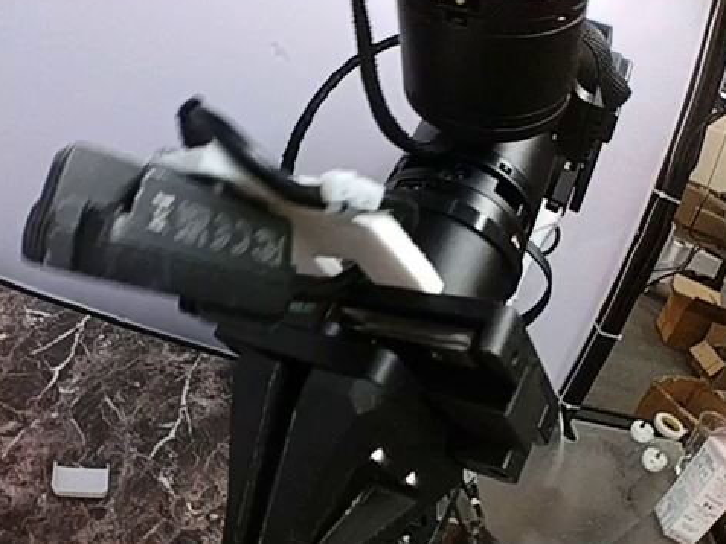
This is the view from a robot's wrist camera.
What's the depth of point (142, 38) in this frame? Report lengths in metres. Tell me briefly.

Looks like 0.586 m.

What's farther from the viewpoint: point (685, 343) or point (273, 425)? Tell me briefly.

That would be point (685, 343).

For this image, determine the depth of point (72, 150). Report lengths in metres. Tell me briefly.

Close to 0.079 m.

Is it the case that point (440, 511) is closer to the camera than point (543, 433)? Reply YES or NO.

NO

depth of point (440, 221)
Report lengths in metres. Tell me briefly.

Looks like 0.157 m.

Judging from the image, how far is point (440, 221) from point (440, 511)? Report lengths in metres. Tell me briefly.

It comes to 0.448 m.

